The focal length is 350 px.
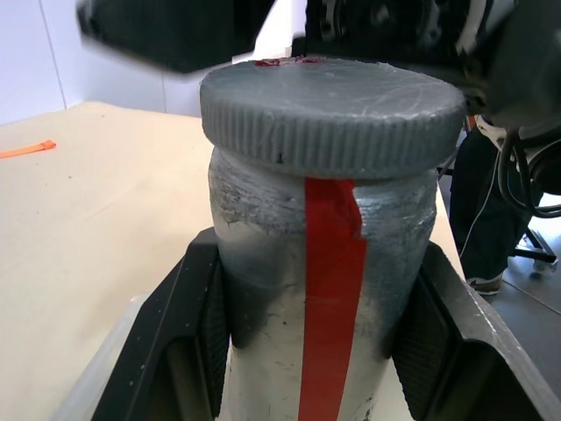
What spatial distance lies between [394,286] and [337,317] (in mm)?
12

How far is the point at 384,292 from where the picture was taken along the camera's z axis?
0.207 ft

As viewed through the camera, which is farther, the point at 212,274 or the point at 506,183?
the point at 506,183

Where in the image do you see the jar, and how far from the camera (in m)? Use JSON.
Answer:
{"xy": [326, 254], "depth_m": 0.058}

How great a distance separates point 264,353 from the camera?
0.239ft

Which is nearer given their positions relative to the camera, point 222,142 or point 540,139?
point 222,142

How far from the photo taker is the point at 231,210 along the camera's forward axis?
0.06 meters

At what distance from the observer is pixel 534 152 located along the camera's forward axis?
252 millimetres

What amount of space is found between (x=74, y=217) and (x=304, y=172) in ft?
1.29

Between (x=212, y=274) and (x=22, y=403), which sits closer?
(x=212, y=274)

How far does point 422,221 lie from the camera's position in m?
0.06

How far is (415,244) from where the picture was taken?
6.2cm

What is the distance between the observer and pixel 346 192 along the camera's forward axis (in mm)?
55

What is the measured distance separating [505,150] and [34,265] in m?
0.40

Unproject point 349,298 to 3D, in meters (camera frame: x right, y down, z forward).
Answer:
(0.012, 0.015, 0.062)

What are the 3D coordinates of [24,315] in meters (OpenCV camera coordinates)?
(-0.193, 0.077, 0.254)

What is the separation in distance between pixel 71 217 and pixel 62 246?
0.06 m

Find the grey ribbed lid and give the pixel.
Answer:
[333,105]

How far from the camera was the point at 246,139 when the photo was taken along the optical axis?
0.180 feet
